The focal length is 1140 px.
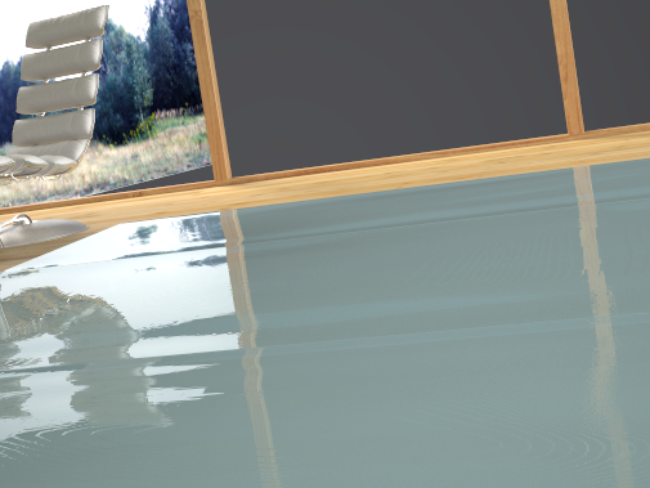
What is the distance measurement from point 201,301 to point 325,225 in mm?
1137

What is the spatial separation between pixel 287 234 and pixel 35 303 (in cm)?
95

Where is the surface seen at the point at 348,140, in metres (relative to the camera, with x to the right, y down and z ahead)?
(0.12, -0.54, 6.01)

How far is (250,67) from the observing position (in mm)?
6051

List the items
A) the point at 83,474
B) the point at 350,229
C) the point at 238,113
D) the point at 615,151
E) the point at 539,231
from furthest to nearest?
the point at 238,113, the point at 615,151, the point at 350,229, the point at 539,231, the point at 83,474

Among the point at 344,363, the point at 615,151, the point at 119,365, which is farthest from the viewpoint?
the point at 615,151

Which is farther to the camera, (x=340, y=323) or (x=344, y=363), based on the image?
(x=340, y=323)

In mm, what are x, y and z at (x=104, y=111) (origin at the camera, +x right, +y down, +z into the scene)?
(-1225, -736, 6269)

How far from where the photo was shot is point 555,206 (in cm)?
354

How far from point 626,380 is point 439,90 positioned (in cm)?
428

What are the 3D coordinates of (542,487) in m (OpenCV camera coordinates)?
(0.25, 0.28, 1.34)

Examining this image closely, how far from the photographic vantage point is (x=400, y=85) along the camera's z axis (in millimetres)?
5895

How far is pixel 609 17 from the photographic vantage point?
562cm

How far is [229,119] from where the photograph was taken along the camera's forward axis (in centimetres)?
613

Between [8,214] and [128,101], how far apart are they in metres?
0.97

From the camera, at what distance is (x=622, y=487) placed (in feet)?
4.30

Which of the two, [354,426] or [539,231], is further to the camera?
[539,231]

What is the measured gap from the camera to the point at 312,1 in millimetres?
5920

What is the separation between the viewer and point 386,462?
149 cm

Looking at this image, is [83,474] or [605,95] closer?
[83,474]

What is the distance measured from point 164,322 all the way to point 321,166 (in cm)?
351

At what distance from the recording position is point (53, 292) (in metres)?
3.31

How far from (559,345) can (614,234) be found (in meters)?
1.04
